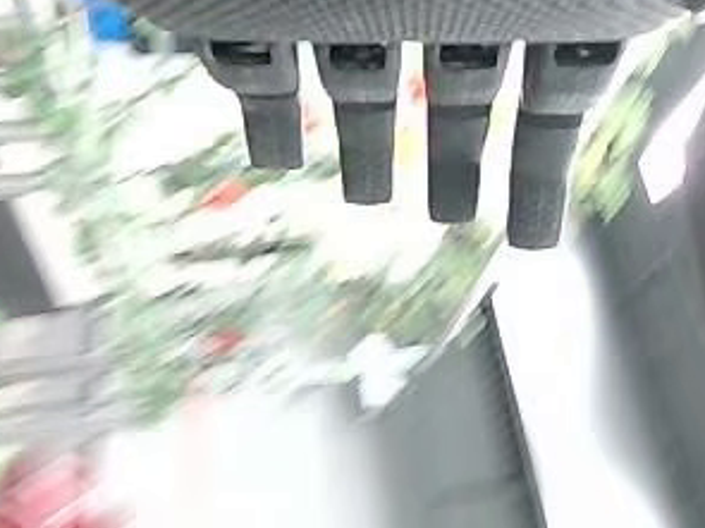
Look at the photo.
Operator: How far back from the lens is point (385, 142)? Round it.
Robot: 17 cm, roughly.
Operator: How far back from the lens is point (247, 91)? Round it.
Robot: 13 cm, roughly.
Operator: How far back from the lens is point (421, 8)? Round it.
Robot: 8 cm, roughly.
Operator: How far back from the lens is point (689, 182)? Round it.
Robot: 9 cm, roughly.
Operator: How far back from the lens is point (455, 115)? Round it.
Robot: 15 cm, roughly.
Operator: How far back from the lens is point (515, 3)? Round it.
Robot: 7 cm, roughly.
